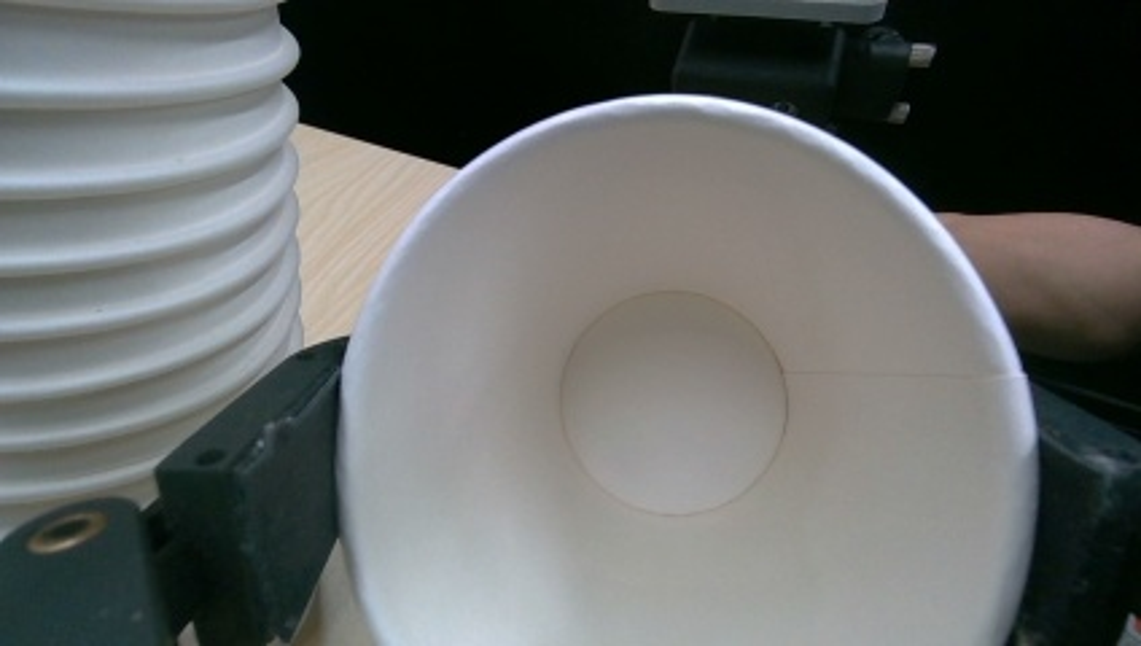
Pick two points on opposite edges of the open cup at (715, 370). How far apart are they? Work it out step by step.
True size ~ 7.8 cm
Opposite edges: (343, 370), (1021, 370)
Size in the image = 1021 - 343 = 678 px
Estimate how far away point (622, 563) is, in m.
0.097
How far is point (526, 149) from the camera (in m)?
0.070
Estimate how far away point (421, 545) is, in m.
0.081
